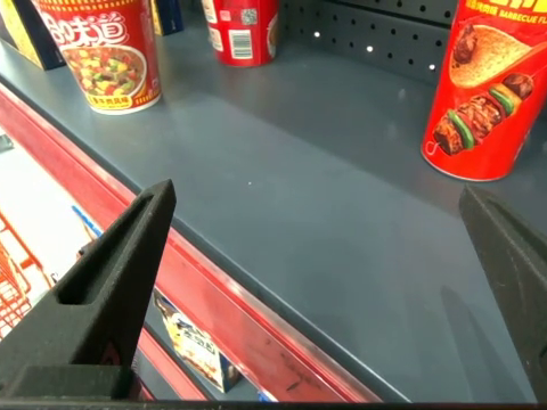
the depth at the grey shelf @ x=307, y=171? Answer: 25.0 centimetres
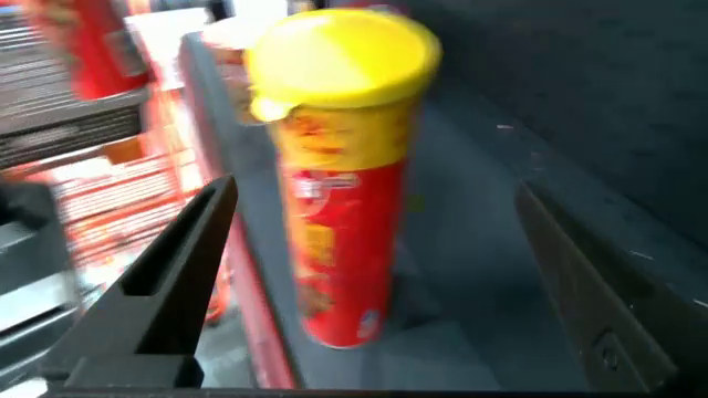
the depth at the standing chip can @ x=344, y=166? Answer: 15.1 centimetres
